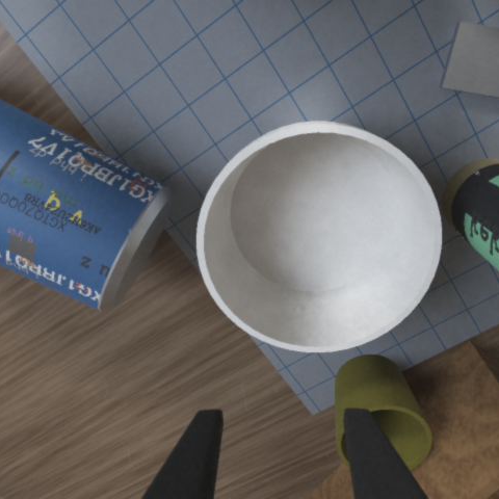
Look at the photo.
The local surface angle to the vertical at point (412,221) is 8 degrees.
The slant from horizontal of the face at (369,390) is 86 degrees.
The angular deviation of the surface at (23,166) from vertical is 46 degrees.
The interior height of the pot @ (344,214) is 5cm.
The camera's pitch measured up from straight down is 23 degrees.
